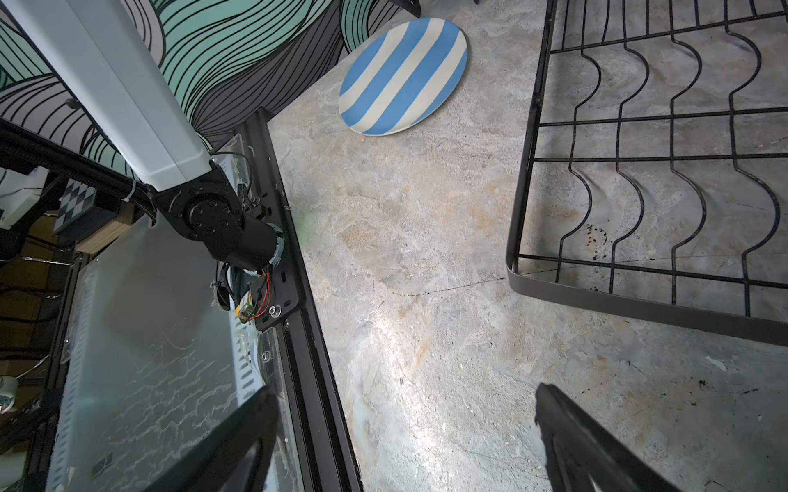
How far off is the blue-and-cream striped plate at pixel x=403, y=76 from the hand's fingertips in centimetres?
42.3
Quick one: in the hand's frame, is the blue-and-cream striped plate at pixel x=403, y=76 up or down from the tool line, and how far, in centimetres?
11.2 up
